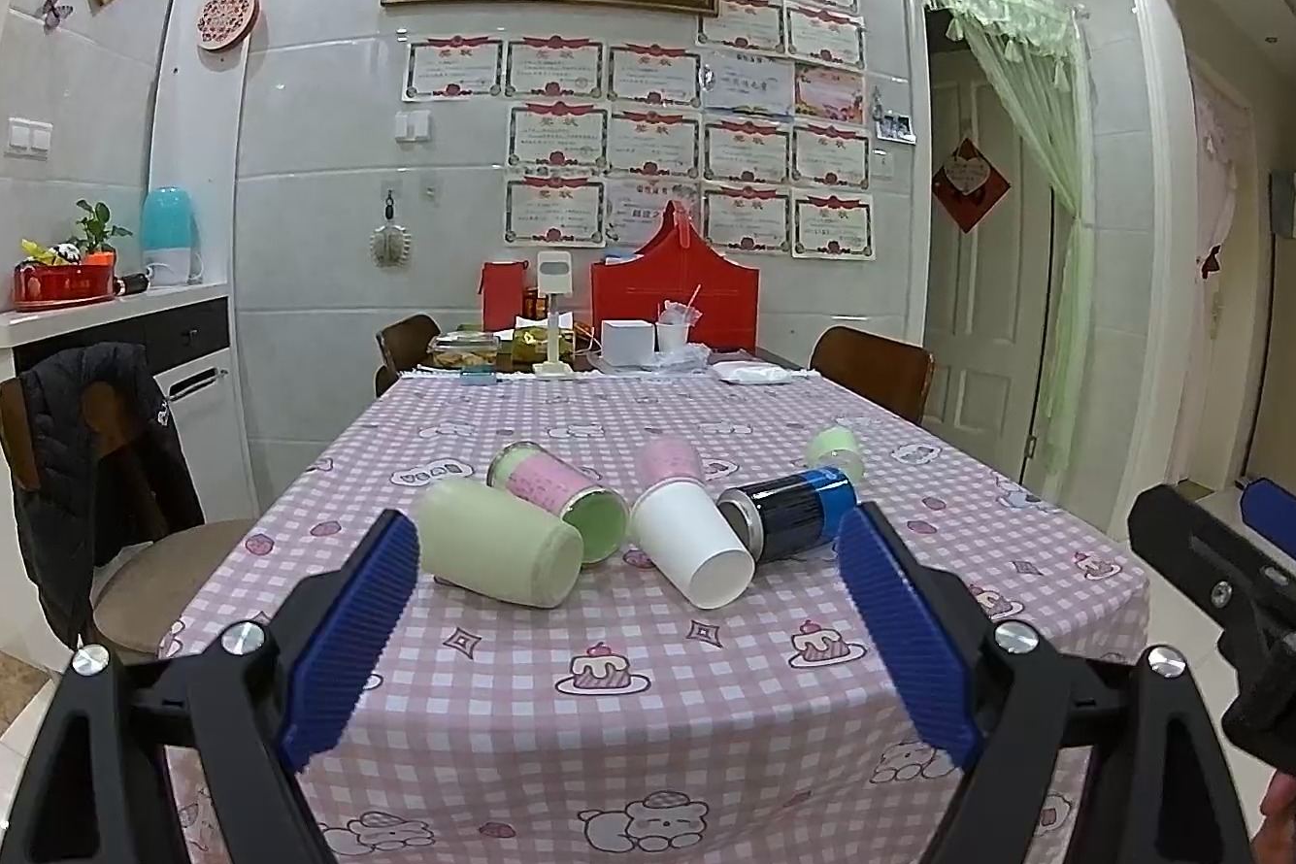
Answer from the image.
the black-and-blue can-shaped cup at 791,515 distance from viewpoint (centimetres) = 44
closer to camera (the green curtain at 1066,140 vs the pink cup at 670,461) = pink cup
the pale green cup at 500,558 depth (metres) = 0.37
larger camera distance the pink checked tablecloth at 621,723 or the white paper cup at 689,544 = white paper cup
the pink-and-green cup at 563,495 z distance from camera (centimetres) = 44
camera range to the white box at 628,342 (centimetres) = 126
